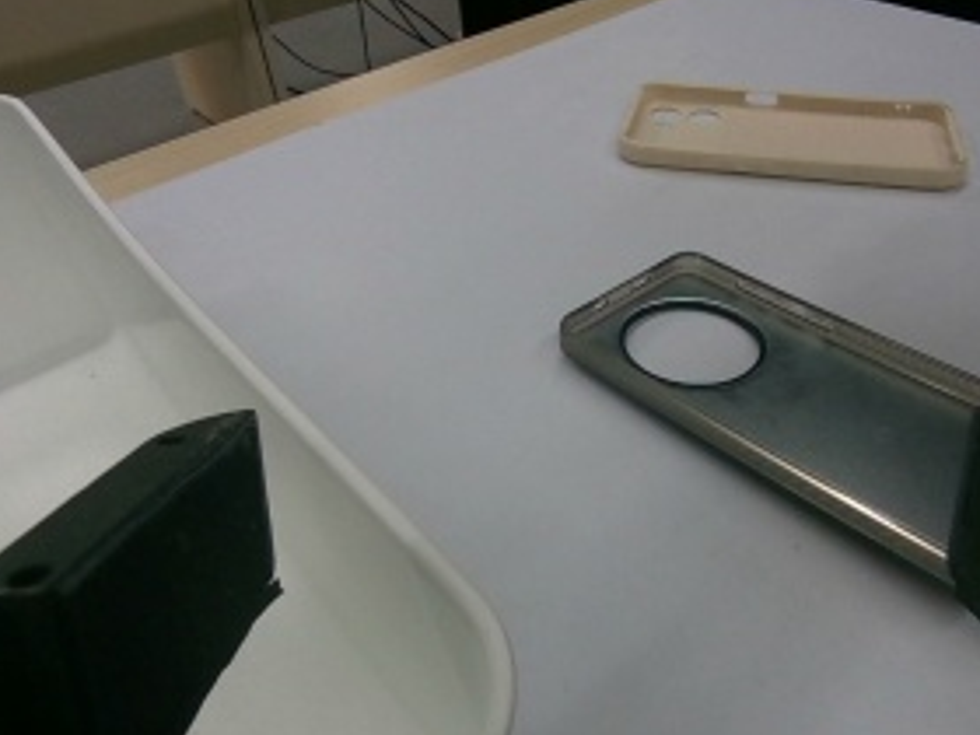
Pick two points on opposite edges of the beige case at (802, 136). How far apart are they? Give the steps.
Real size ≈ 17.1 cm
Endpoints: (629, 124), (964, 148)
Size in the image = √((964 - 629)² + (148 - 124)²) = 336 px
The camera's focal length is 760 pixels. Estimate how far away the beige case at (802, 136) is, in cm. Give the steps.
Distance = focal length × real size / size in the image = 760 × 17.1 / 336 = 38.7 cm
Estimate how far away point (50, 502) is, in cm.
24.0
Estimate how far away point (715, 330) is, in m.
0.30
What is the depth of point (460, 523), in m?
0.23
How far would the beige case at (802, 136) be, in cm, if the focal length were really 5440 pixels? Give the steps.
Distance = focal length × real size / size in the image = 5440 × 17.1 / 336 = 276.9 cm
